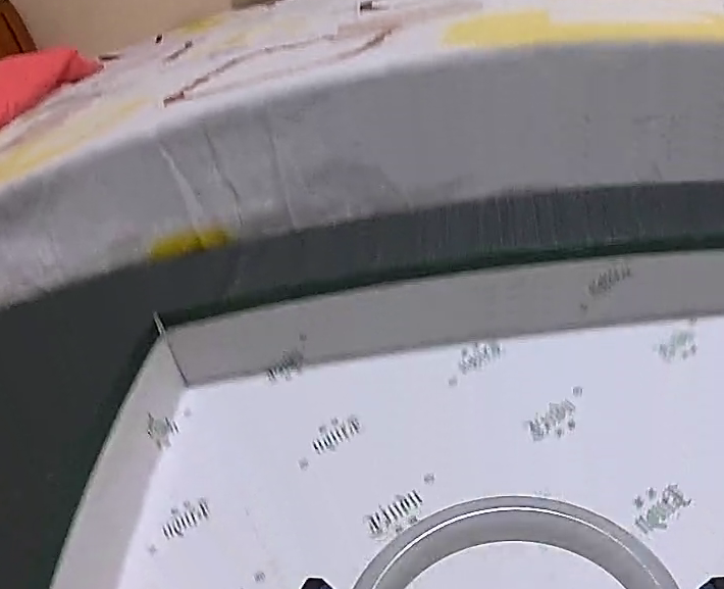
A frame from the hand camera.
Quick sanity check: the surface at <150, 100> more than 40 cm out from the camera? yep
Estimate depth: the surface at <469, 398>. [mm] 209 mm
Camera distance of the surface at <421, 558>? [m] 0.118 m
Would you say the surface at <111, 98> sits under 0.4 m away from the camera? nope
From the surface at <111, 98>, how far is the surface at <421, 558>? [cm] 80.5 cm
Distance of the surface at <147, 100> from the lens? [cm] 62.4 cm
